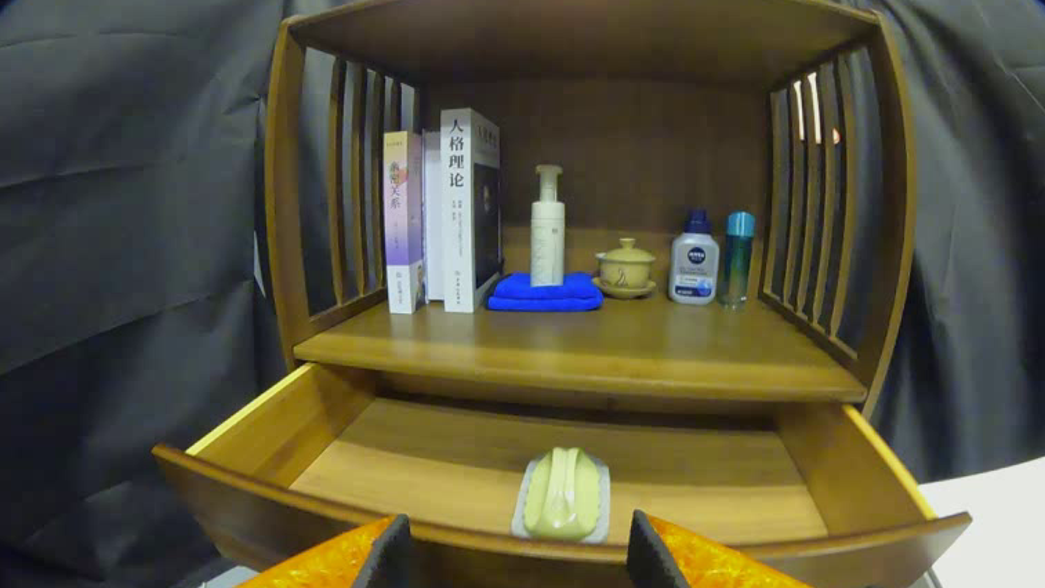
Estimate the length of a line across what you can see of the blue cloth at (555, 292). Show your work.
Physical size ≈ 12.8 cm
Edge pixels: (493, 291), (602, 293)
Size in pixels = √((602 − 493)² + (293 − 291)²) = 109 px
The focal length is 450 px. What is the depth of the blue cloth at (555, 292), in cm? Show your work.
Distance from the camera = focal length × physical size / size in pixels = 450 × 12.8 / 109 = 52.8 cm
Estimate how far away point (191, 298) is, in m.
0.744
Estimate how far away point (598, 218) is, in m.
0.634
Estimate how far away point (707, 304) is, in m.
0.566
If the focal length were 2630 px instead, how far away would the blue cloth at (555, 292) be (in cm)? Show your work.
Distance from the camera = focal length × physical size / size in pixels = 2630 × 12.8 / 109 = 308.8 cm
